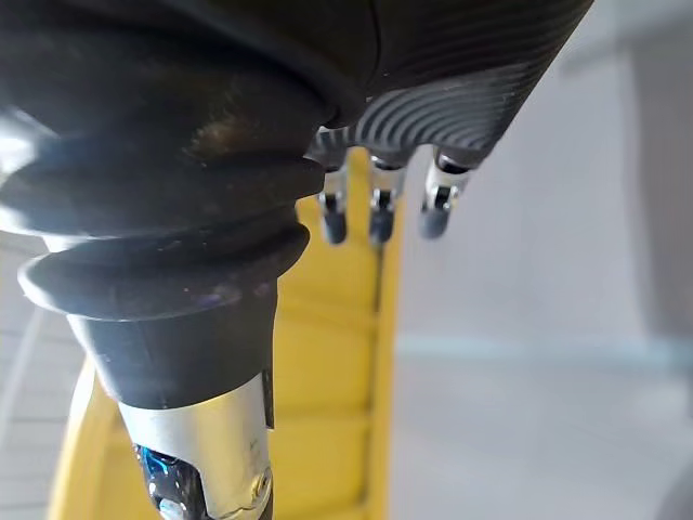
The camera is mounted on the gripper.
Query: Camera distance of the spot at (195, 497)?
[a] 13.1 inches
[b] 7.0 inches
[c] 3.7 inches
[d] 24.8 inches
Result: c
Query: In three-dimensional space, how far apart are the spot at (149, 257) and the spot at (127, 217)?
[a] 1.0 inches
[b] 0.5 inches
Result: b
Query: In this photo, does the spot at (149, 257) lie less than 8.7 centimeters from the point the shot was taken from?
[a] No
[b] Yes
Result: b
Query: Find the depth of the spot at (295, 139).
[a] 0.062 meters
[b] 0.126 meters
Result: a
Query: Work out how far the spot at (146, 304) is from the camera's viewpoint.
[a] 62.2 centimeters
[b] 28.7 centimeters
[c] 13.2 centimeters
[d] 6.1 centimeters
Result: d
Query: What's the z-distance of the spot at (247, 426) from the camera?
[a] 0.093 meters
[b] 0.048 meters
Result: a
